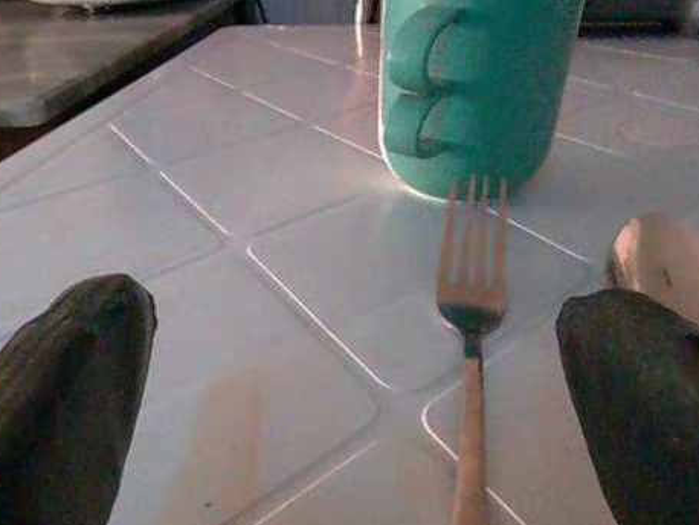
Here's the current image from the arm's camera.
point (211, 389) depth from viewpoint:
6.6 inches
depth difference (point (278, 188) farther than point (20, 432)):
9.2 inches
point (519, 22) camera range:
9.1 inches
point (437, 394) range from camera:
6.6 inches
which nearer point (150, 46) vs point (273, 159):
Point (273, 159)
